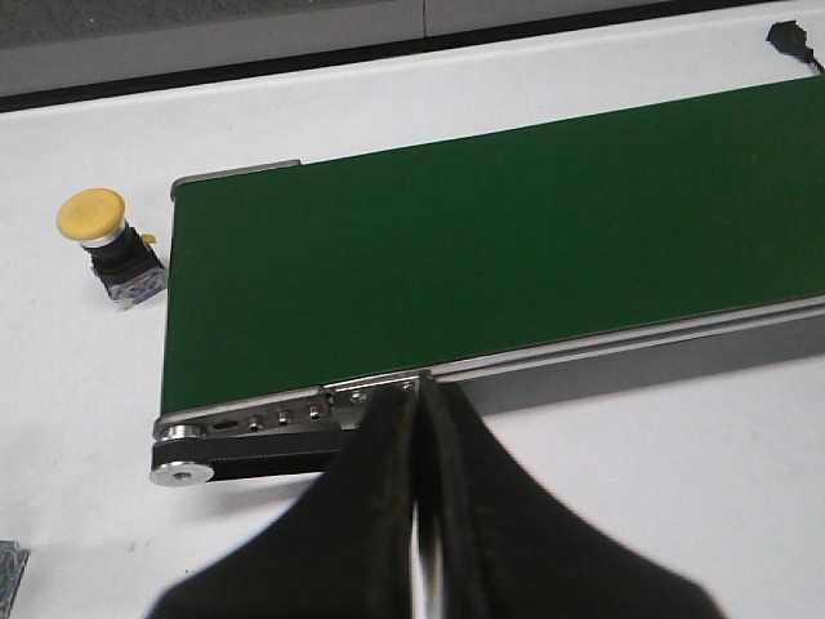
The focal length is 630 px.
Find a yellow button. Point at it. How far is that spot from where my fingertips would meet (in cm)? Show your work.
Where the fingertips would meet: pixel (411, 464), depth ≈ 11.6 cm
Yellow button: pixel (93, 213), depth ≈ 36.9 cm
Forward = object depth - fingertip depth = 36.9 - 11.6 = 25.3 cm
Right of the fingertips ≈ -18.3 cm
Down from the fingertips ≈ -7.3 cm
Total distance = sqrt(forward^2 + right^2 + down^2) = sqrt(25.3^2 + (-18.3)^2 + (-7.3)^2) = 32.1 cm
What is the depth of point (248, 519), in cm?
33.8
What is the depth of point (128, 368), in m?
0.394
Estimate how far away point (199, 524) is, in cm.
33.8
